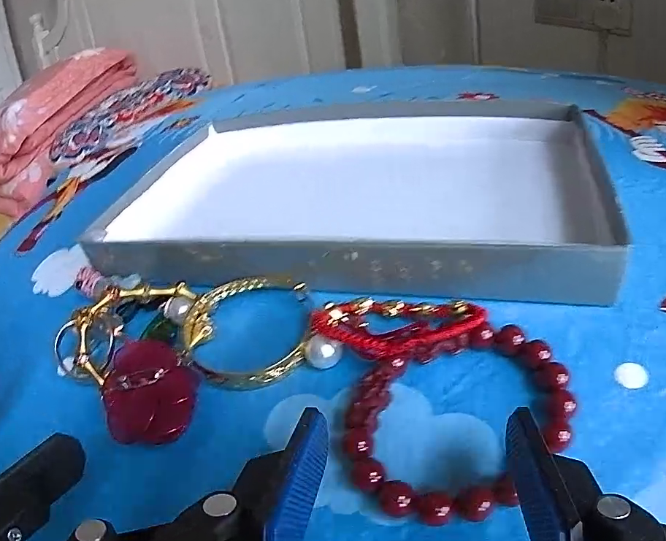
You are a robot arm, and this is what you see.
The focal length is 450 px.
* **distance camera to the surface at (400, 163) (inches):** 11.2
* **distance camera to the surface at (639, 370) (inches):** 5.4
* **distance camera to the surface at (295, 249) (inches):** 7.6
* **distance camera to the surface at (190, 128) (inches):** 18.3
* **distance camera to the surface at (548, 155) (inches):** 10.4
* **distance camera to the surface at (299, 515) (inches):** 3.5
